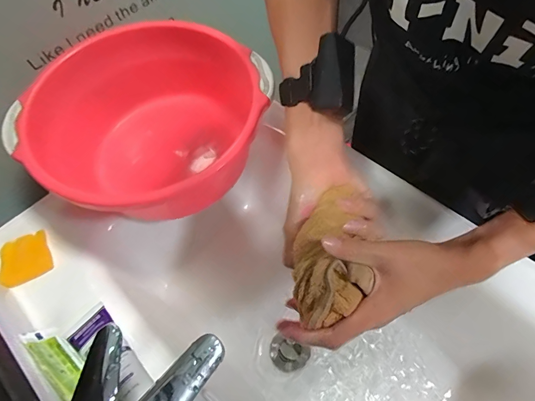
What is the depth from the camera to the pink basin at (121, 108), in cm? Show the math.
Edges: (4, 118), (260, 118)
Real size across the line of sight: about 37.5 cm
Apparent size = 260 - 4 = 256 px
Focal length: about 350 px
Distance from the camera = focal length * real size / apparent size = 350 * 37.5 / 256 = 51.3 cm
